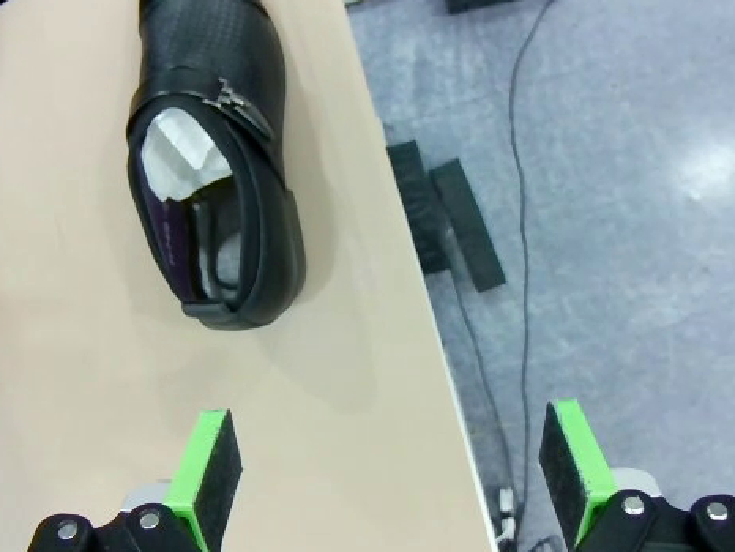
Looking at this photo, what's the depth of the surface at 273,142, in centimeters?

31.8 centimeters

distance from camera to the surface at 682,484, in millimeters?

1200 millimeters

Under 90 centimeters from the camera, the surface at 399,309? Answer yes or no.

yes

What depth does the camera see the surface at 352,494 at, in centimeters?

38.6 centimeters

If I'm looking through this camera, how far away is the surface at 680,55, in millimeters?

1104 millimeters

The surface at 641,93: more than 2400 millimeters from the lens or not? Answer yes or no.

no

